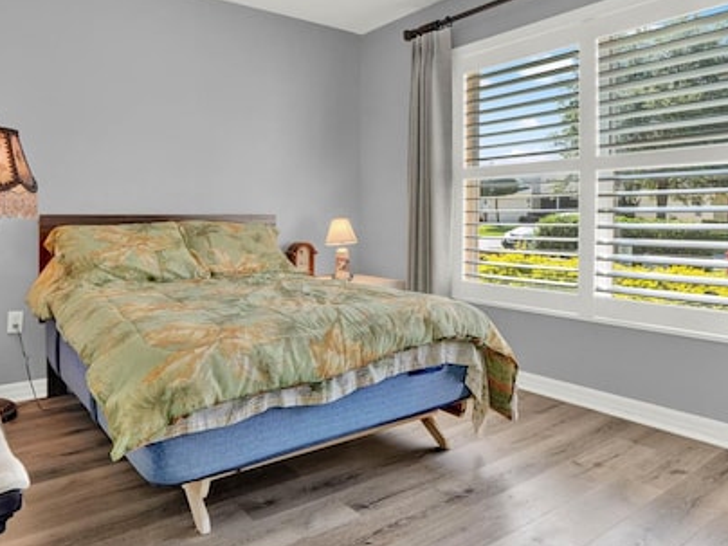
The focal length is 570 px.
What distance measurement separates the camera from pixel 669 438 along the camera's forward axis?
2730 millimetres

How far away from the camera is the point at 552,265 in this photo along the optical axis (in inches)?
133

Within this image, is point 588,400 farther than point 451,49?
No

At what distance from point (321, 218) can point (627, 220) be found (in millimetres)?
2351

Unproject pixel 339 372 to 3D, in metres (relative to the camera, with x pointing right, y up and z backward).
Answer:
(-0.09, -0.35, -2.07)

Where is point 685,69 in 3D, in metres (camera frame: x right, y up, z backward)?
(1.57, 1.00, -2.72)

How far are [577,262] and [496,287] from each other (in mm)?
610

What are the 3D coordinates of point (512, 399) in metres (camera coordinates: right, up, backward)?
(0.64, -0.53, -2.50)

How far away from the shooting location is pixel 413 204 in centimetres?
403

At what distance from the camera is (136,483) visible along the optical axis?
7.48 ft

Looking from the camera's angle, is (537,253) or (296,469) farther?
(537,253)

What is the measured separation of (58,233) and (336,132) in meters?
2.23

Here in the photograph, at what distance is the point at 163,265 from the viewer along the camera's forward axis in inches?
125

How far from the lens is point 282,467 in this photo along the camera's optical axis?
2427mm

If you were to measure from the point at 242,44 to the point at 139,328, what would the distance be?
2745mm

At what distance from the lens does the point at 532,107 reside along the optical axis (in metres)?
3.45

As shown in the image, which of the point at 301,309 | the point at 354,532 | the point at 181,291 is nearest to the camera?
the point at 354,532

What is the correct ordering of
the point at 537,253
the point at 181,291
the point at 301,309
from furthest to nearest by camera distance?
the point at 537,253, the point at 181,291, the point at 301,309

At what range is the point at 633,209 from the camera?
2941 millimetres

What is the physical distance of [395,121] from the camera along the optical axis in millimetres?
4382

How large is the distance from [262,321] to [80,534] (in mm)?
884

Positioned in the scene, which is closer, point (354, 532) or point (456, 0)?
point (354, 532)

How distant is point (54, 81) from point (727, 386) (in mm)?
3928
